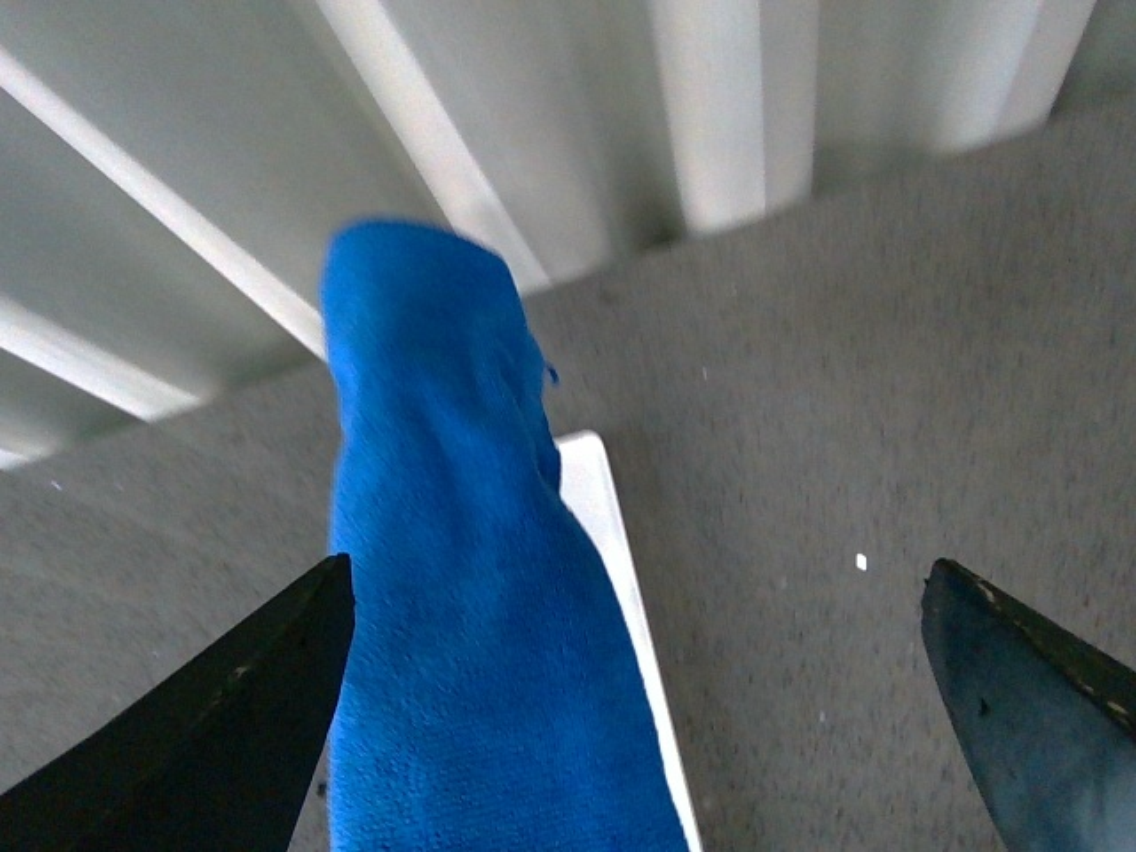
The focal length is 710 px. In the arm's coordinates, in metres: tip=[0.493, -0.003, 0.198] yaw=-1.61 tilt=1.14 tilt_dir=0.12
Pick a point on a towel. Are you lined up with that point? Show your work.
Towel: pixel (494, 728)
Going straight down, the gripper lands at: (767, 805)
Offset right in the image ≈ -0.071 m
Offset up in the image ≈ 0.007 m
Image right, in the arm's axes = (cos(yaw), sin(yaw)) = (cos(-1.61), sin(-1.61)) = (-0.039, -0.999)
Image up, in the arm's axes = (-sin(yaw), cos(yaw)) = (0.999, -0.039)
Move = offset right × image right + offset up × image up = -0.071 × (-0.039, -0.999) + 0.007 × (0.999, -0.039) = (0.010, 0.071) m
Target = tip + move = (0.493, -0.003) + (0.010, 0.071) = (0.503, 0.068) m
Distance to move = √(0.010² + 0.071²) = 0.072 m
Lined up (within 0.02 m)? 0.072 ≥ 0.02, so no
